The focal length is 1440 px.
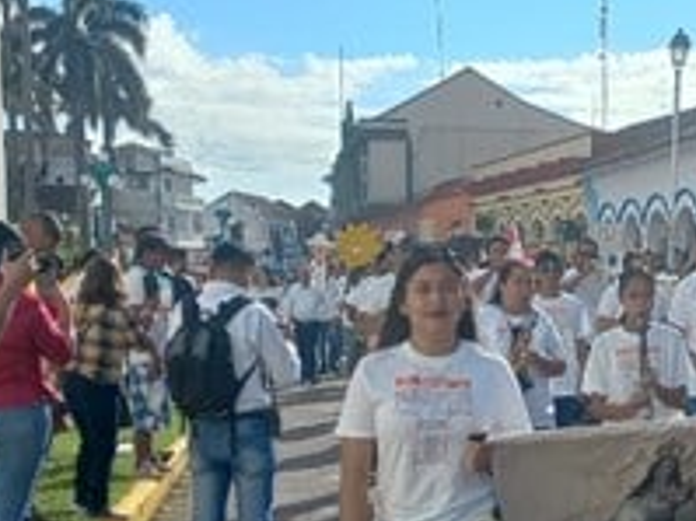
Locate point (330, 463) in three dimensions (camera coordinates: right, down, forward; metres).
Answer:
(-0.14, 1.71, 12.28)

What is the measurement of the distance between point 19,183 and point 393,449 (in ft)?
177

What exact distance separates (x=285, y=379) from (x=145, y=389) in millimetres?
4763

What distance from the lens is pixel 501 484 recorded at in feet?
12.7

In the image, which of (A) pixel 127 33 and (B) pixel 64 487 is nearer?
(B) pixel 64 487

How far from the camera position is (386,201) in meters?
70.0

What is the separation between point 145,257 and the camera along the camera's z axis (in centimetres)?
1054

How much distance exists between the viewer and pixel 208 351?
21.0ft

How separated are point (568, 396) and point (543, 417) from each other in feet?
0.71

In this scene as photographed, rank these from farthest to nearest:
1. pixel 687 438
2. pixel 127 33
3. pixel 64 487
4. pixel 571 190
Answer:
pixel 127 33, pixel 571 190, pixel 64 487, pixel 687 438

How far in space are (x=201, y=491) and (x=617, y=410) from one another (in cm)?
204

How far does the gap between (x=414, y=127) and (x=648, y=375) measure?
6309 centimetres

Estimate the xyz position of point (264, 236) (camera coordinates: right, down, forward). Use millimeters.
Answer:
(-3218, -929, 59860)

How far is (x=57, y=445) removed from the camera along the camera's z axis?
1241 centimetres

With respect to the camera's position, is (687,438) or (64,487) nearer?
(687,438)

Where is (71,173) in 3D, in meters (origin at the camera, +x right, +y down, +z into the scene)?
(-11.19, -3.52, 63.85)

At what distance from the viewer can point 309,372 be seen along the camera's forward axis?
20.3 meters

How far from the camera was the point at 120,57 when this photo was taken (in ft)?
228

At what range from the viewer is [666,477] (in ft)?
13.0

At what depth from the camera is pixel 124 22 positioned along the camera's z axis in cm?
6939

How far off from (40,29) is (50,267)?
199 ft

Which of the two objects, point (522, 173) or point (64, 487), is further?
point (522, 173)

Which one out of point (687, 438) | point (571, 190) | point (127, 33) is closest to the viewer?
point (687, 438)
